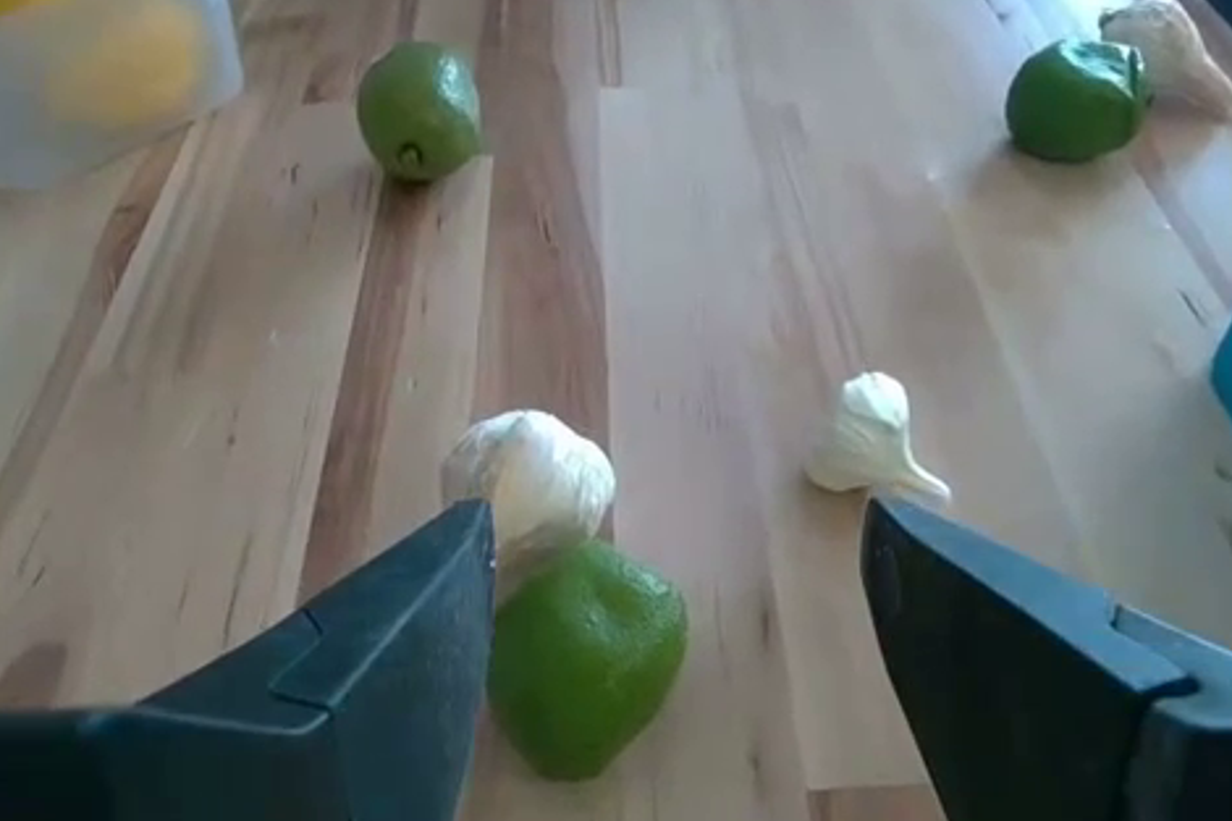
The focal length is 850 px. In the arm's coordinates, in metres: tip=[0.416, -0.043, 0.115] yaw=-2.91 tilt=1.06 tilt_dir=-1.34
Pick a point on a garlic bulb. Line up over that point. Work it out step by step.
Garlic bulb: at (530, 473)
Where the gripper would land: (654, 796)
Offset right in the picture ≈ -0.031 m
Offset up in the picture ≈ 0.065 m
Picture right, in the arm's axes = (cos(yaw), sin(yaw)) = (cos(-2.91), sin(-2.91)) = (-0.973, -0.230)
Picture up, in the arm's axes = (-sin(yaw), cos(yaw)) = (0.230, -0.973)
Move = offset right · picture right + offset up · picture up = -0.031 · (-0.973, -0.230) + 0.065 · (0.230, -0.973) = (0.045, -0.056) m
Target = tip + move = (0.416, -0.043) + (0.045, -0.056) = (0.461, -0.099) m
Distance to move = √(0.045² + (-0.056)²) = 0.072 m
Lined up before moving (within 0.02 m)? 0.072 ≥ 0.02, so no
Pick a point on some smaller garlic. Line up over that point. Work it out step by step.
Smaller garlic: at (876, 436)
Where the gripper would land: (654, 796)
Offset right in the picture ≈ 0.061 m
Offset up in the picture ≈ 0.085 m
Picture right, in the arm's axes = (cos(yaw), sin(yaw)) = (cos(-2.91), sin(-2.91)) = (-0.973, -0.230)
Picture up, in the arm's axes = (-sin(yaw), cos(yaw)) = (0.230, -0.973)
Move = offset right · picture right + offset up · picture up = 0.061 · (-0.973, -0.230) + 0.085 · (0.230, -0.973) = (-0.040, -0.097) m
Target = tip + move = (0.416, -0.043) + (-0.040, -0.097) = (0.376, -0.140) m
Distance to move = √((-0.040)² + (-0.097)²) = 0.105 m
Lined up before moving (within 0.02 m)? 0.105 ≥ 0.02, so no
